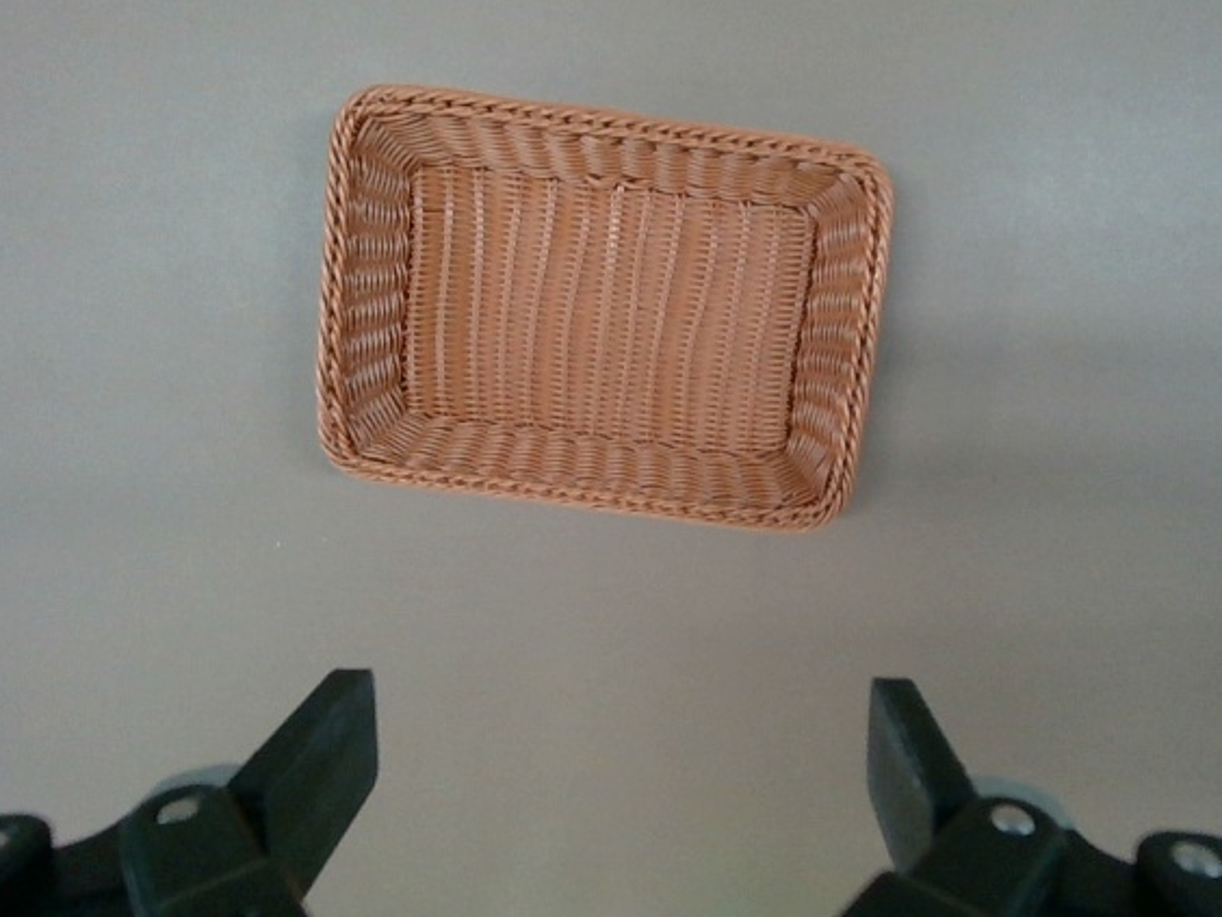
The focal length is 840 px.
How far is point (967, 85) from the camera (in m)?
0.561
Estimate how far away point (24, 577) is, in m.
0.606
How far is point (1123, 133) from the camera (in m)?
0.567
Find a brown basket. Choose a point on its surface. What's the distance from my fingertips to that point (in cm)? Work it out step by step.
Where the fingertips would meet: at (623, 723), depth: about 16.4 cm
Brown basket: at (590, 308), depth: about 57.6 cm
Forward = object depth - fingertip depth = 57.6 - 16.4 = 41.2 cm
Right of the fingertips: about -4.9 cm
Down from the fingertips: about -12.9 cm
Distance = sqrt(forward^2 + right^2 + down^2) = sqrt(41.2^2 + (-4.9)^2 + (-12.9)^2) = 43.4 cm
